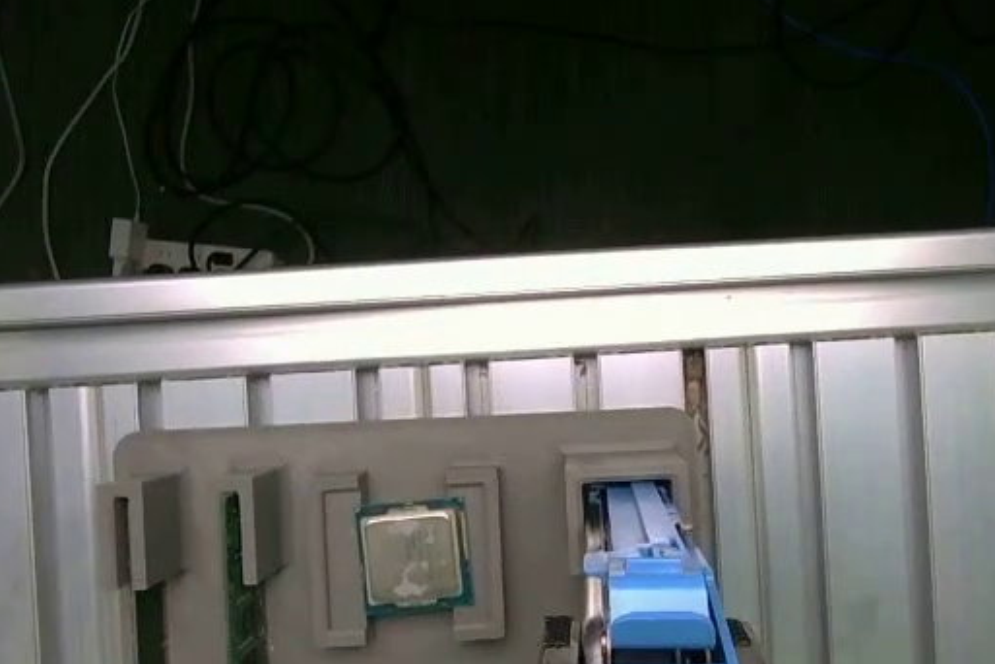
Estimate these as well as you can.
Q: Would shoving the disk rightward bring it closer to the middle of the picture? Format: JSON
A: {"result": "no"}
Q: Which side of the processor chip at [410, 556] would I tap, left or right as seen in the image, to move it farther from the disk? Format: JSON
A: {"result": "right"}
